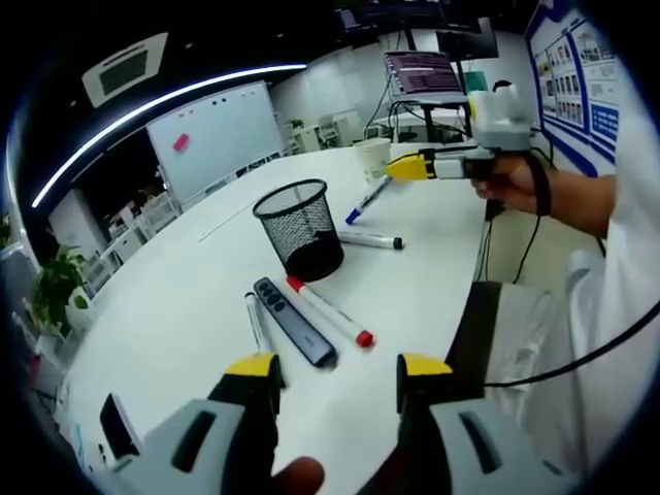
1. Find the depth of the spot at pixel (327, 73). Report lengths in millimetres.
Its depth is about 4018 millimetres.
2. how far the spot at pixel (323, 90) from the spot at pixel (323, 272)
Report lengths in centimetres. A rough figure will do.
It comes to 575 centimetres.
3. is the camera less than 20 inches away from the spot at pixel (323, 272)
yes
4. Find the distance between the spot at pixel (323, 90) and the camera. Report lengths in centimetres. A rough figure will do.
433 centimetres, roughly.
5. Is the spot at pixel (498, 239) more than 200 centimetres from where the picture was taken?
no
